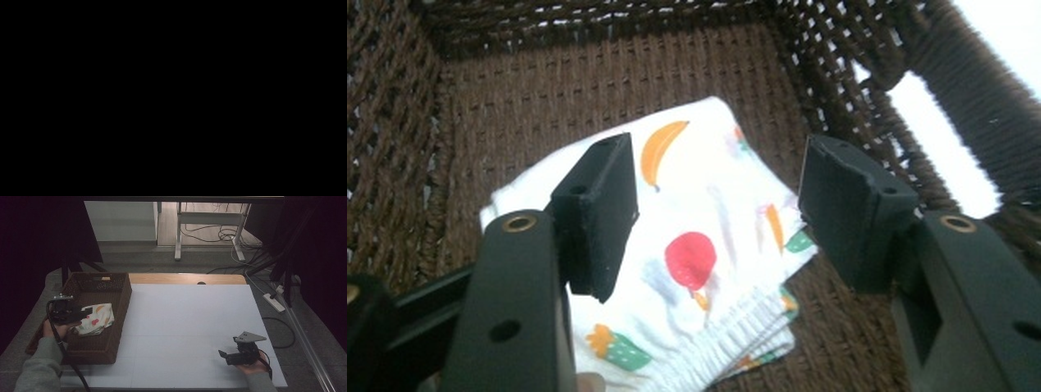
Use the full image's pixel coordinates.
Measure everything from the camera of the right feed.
[request] How far back from the lens is the basket at x=840, y=74?
[reply] around 21.5 centimeters
[request] What distance separates the spot at x=778, y=221 from the camera?
[reply] around 19.9 centimeters
[request] What distance is the spot at x=888, y=211 from the camera at?
[reply] around 7.8 centimeters
[request] Which one is less deep in the scene, the spot at x=831, y=16 or the spot at x=423, y=268?
[reply] the spot at x=423, y=268
[request] Which is the closer of the two, the spot at x=473, y=239 or the spot at x=979, y=76?
[reply] the spot at x=979, y=76
